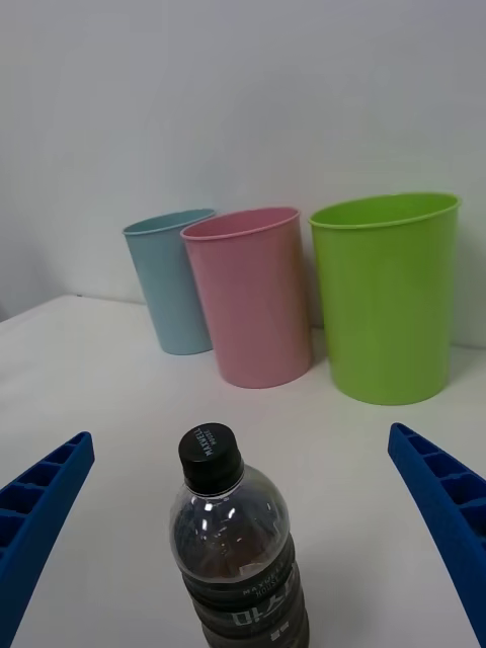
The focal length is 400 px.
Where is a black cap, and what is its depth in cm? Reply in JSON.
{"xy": [210, 456], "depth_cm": 19.3}
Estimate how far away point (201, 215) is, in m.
0.725
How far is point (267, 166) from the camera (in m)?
0.619
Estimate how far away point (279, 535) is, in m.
0.213
